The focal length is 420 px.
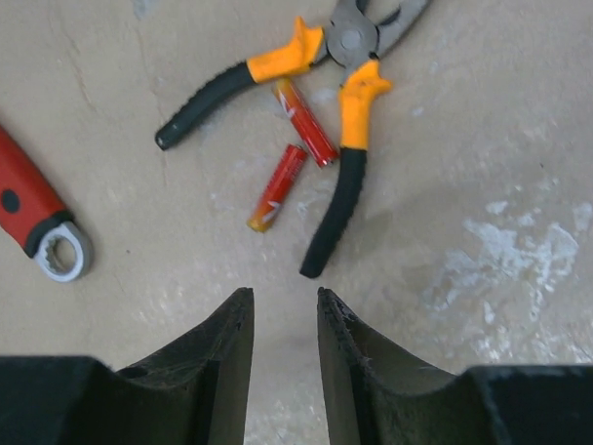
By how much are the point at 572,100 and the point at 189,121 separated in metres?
0.163

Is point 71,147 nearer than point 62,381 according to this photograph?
No

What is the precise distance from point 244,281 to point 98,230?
0.089 meters

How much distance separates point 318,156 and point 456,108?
2.44 inches

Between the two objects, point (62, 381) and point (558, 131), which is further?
point (558, 131)

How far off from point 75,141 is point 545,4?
0.761 ft

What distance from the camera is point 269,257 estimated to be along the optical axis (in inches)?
8.20

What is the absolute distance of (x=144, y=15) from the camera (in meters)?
0.211

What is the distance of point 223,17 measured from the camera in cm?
20.1

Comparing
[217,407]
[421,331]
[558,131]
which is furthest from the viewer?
[421,331]

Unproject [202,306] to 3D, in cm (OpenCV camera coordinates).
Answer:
(-4.9, 4.4, 22.0)

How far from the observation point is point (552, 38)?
0.170 m

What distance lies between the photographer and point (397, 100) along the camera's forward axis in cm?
18.6

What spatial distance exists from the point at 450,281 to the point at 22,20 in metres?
0.262

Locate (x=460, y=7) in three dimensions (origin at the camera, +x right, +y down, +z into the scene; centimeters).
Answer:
(6.8, -8.9, 17.6)

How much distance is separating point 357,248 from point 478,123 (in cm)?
7.5

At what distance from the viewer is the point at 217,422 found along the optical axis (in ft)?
0.229

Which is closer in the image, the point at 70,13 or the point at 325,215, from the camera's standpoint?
the point at 325,215

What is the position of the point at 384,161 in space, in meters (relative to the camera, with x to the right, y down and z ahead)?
(0.039, -0.027, 0.190)

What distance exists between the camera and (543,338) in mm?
181

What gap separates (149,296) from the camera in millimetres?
227

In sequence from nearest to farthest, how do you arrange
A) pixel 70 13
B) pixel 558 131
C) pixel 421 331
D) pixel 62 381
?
1. pixel 62 381
2. pixel 558 131
3. pixel 421 331
4. pixel 70 13

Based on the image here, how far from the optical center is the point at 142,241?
225 mm
